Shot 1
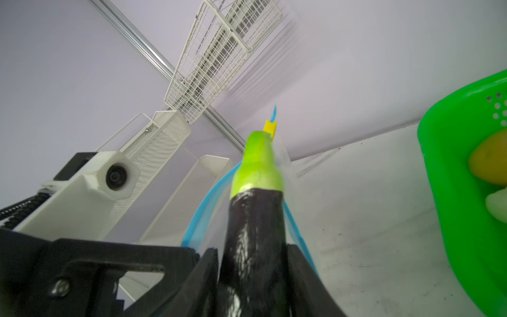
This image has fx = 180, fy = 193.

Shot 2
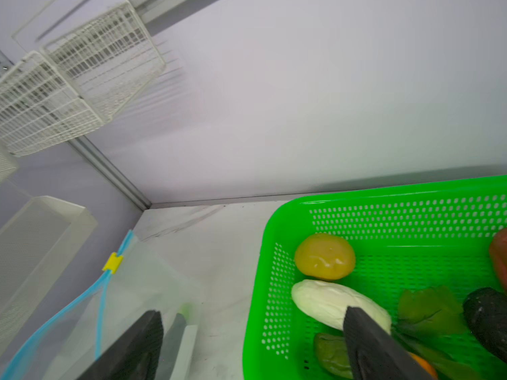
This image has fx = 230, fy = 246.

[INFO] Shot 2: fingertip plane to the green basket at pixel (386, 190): 22 cm.
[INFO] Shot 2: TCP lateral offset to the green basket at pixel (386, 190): Right: 19 cm.
